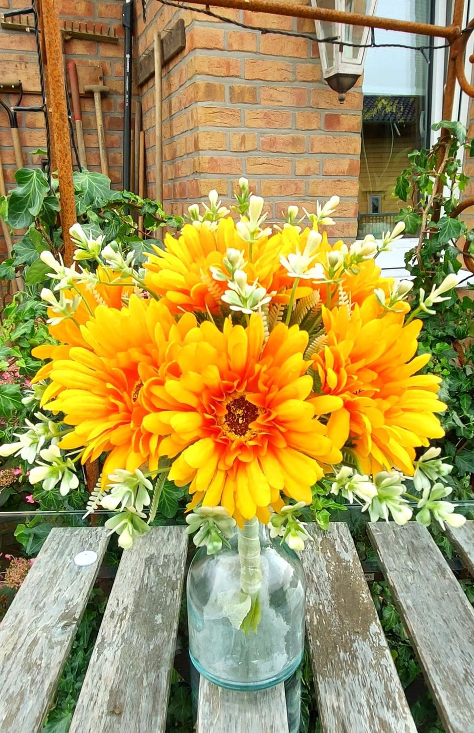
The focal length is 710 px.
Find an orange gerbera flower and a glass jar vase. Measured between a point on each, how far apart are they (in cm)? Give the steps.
Orange gerbera flower: at (241, 418), depth ≈ 51.3 cm
Glass jar vase: at (247, 611), depth ≈ 63.4 cm
Difference in the image plane ≈ 18.2 cm
Depth difference = 63.4 - 51.3 = 12.1 cm
Straight-line distance = √(difference in the image plane² + depth difference²) = √(18.2² + 12.1²) = 21.9 cm
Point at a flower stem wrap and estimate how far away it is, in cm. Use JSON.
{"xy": [249, 557], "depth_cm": 62.9}
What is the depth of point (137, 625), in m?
0.747
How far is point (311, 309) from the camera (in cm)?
56.7
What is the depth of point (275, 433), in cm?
50.3
